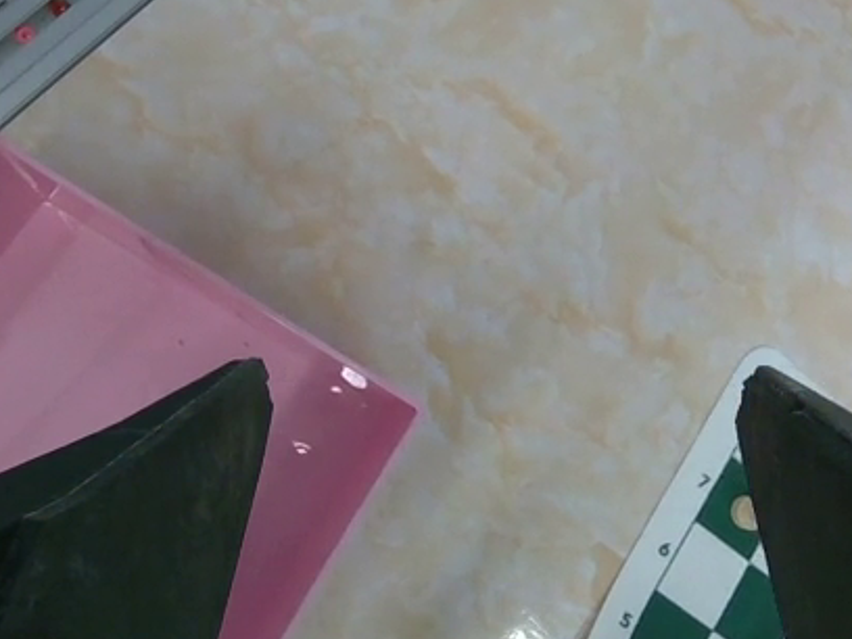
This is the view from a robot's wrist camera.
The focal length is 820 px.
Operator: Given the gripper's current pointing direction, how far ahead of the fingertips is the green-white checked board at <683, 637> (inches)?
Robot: 1.4 in.
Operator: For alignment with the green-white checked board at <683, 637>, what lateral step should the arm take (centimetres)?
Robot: Right: 8.7 cm.
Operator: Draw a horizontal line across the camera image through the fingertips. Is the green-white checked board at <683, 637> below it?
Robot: Yes.
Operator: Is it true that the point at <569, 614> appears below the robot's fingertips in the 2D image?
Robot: Yes.
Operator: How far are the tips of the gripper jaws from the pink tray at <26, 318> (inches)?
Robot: 9.5 in.
